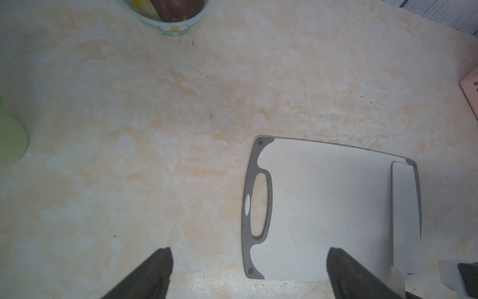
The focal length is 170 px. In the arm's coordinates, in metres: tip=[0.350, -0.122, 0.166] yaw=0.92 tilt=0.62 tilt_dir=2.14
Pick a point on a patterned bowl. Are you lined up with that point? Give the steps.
Patterned bowl: at (170, 26)
Going straight down, the gripper lands at: (218, 204)
Gap right in the image ~ -0.063 m
Gap up in the image ~ 0.203 m
Image right, in the arm's axes = (cos(yaw), sin(yaw)) = (cos(0.92), sin(0.92)) = (0.606, 0.796)
Image up, in the arm's axes = (-sin(yaw), cos(yaw)) = (-0.796, 0.606)
Move = gap right * image right + gap up * image up = -0.063 * (0.606, 0.796) + 0.203 * (-0.796, 0.606) = (-0.200, 0.073) m
New position = tip + move = (0.350, -0.122) + (-0.200, 0.073) = (0.150, -0.049) m
Length of the move = sqrt((-0.200)**2 + 0.073**2) = 0.213 m
Lined up (within 0.02 m)? 0.213 >= 0.02, so no
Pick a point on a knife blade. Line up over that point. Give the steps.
Knife blade: at (404, 207)
Going straight down, the gripper lands at: (218, 204)
Gap right in the image ~ 0.344 m
Gap up in the image ~ -0.019 m
Image right, in the arm's axes = (cos(yaw), sin(yaw)) = (cos(0.92), sin(0.92)) = (0.606, 0.796)
Image up, in the arm's axes = (-sin(yaw), cos(yaw)) = (-0.796, 0.606)
Move = gap right * image right + gap up * image up = 0.344 * (0.606, 0.796) + (-0.019) * (-0.796, 0.606) = (0.224, 0.262) m
New position = tip + move = (0.350, -0.122) + (0.224, 0.262) = (0.574, 0.140) m
Length of the move = sqrt(0.224**2 + 0.262**2) = 0.345 m
Lined up before moving (within 0.02 m)? 0.345 >= 0.02, so no
